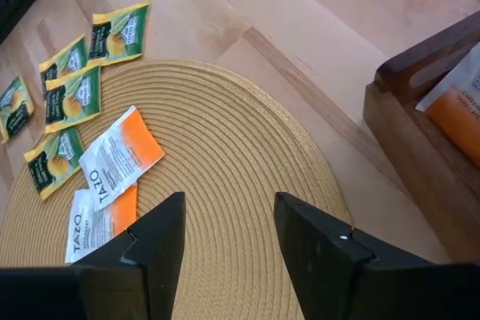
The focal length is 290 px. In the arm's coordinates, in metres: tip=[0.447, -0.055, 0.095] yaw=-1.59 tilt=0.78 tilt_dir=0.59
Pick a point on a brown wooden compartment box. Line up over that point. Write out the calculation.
Brown wooden compartment box: pixel (450, 186)
Where the gripper would land: (296, 218)
Offset right in the image ~ 0.075 m
Offset up in the image ~ 0.010 m
Image right, in the arm's axes = (cos(yaw), sin(yaw)) = (cos(-1.59), sin(-1.59)) = (-0.019, -1.000)
Image up, in the arm's axes = (-sin(yaw), cos(yaw)) = (1.000, -0.019)
Move = offset right * image right + offset up * image up = 0.075 * (-0.019, -1.000) + 0.010 * (1.000, -0.019) = (0.009, -0.075) m
New position = tip + move = (0.447, -0.055) + (0.009, -0.075) = (0.456, -0.130) m
Distance to move = sqrt(0.009**2 + (-0.075)**2) = 0.076 m
Lined up to begin with (within 0.02 m)? 0.076 >= 0.02, so no
